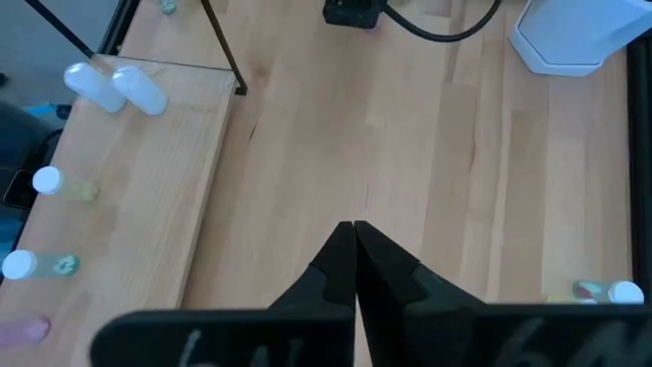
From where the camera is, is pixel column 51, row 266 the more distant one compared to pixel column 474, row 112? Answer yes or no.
no

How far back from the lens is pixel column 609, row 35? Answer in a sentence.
Along the camera's viewing axis, pixel column 609, row 35 is 35.3 cm out.

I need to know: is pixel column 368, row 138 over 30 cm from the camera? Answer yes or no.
yes

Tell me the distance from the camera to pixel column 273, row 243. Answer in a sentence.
The distance between the lens and pixel column 273, row 243 is 40.5 cm.

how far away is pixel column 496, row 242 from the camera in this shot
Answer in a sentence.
The camera depth at pixel column 496, row 242 is 39.4 cm.

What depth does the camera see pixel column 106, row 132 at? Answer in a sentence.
The z-distance from the camera to pixel column 106, row 132 is 40.2 cm.

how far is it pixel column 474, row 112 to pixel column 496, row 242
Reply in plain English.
Straight-line distance, pixel column 474, row 112 to pixel column 496, row 242: 17.0 cm.

